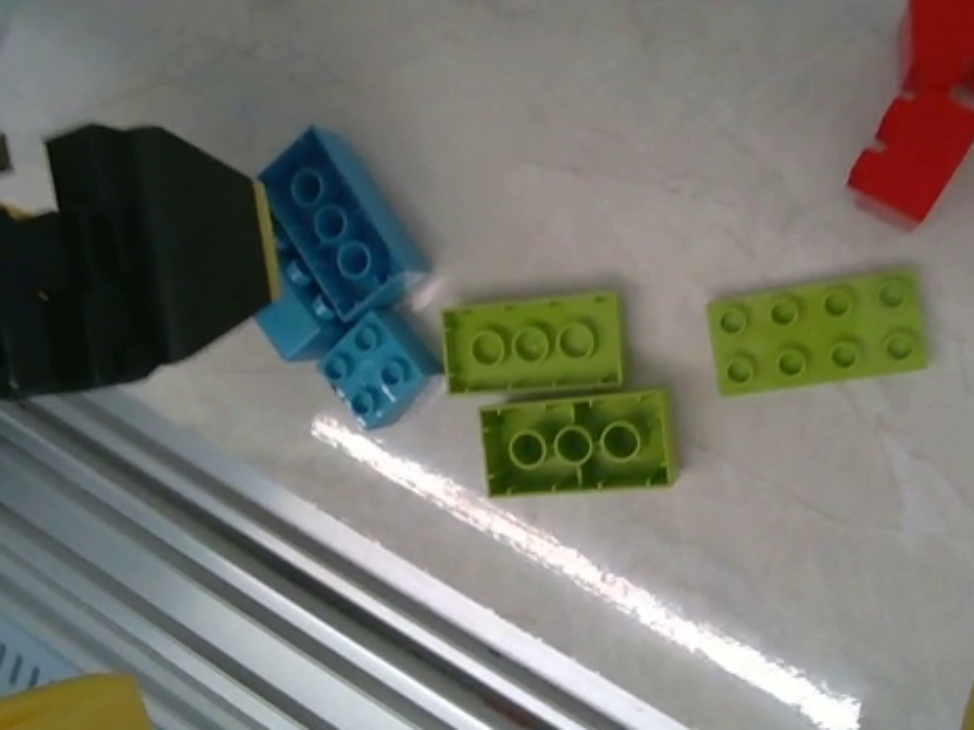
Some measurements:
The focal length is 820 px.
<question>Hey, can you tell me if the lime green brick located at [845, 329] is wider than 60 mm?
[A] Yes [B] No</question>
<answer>B</answer>
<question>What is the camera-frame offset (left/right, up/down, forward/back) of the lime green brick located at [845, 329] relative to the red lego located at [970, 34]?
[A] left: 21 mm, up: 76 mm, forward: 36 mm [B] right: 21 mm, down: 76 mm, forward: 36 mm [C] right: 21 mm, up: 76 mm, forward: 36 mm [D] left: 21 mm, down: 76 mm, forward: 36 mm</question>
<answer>D</answer>
